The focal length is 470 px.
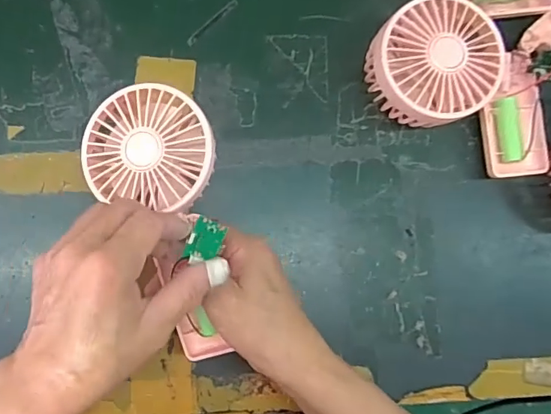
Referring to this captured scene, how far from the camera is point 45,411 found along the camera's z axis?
207 mm

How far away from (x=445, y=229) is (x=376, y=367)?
117 millimetres

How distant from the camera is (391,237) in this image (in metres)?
0.387

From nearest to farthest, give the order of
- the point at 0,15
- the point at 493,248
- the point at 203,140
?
1. the point at 203,140
2. the point at 0,15
3. the point at 493,248

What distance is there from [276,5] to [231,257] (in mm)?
208

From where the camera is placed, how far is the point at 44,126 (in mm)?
325

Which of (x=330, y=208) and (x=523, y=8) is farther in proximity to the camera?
(x=523, y=8)

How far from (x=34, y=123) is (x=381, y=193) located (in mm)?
268

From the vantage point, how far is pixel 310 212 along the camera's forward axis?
0.372 m

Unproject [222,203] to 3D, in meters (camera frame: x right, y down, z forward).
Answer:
(-0.042, -0.002, 0.356)

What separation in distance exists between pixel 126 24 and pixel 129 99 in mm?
89

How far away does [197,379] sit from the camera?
1.104 ft

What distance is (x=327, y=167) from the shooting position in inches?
14.89

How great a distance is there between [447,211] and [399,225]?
0.127ft

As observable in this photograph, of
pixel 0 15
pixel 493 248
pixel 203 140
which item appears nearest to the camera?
pixel 203 140

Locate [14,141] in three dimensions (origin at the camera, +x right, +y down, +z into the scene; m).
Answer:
(-0.191, -0.049, 0.317)

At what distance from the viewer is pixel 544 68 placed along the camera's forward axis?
39.7cm

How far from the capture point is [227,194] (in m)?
0.357

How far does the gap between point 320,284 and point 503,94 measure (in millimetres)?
199

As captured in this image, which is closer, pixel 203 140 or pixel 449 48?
pixel 203 140

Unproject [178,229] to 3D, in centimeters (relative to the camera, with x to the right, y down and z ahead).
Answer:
(-5.8, 1.3, 27.3)

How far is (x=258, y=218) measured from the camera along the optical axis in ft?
1.187

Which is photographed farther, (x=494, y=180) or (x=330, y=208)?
(x=494, y=180)
